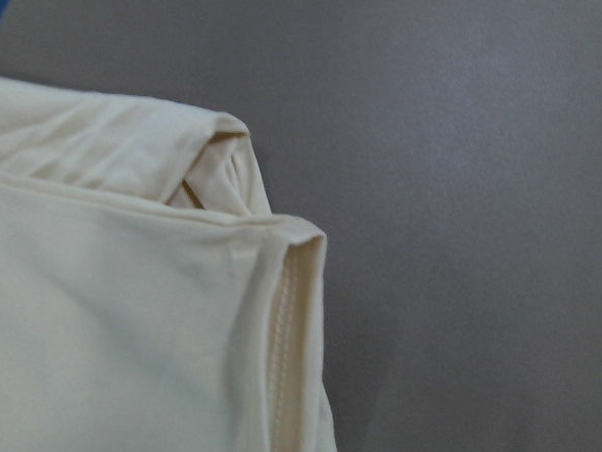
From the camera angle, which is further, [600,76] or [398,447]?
[600,76]

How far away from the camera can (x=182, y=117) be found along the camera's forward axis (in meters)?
0.189

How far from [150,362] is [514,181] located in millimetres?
173

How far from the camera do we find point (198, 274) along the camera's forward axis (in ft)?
0.608

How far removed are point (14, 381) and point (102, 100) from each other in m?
0.114

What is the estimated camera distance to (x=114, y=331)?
182 millimetres

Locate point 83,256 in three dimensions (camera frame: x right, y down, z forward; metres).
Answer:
(-0.084, 0.012, 0.184)

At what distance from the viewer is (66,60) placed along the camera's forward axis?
206mm

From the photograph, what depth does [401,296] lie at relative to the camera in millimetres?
201

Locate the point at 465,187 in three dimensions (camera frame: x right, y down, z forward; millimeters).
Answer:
(73, -17, 210)

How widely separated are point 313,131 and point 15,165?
4.78 inches

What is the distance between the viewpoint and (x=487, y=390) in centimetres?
19.8

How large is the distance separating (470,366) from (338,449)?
0.065 meters

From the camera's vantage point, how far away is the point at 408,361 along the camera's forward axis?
0.646ft

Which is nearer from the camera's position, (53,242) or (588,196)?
(53,242)

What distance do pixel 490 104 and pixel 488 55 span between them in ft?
0.079

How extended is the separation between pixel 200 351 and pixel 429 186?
4.69 inches

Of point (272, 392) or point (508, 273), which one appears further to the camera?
point (508, 273)

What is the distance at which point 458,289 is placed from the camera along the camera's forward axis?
0.667 feet

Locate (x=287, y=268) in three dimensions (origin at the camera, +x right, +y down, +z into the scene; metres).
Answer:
(-0.005, 0.017, 0.189)

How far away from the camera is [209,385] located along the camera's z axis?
18.2 cm
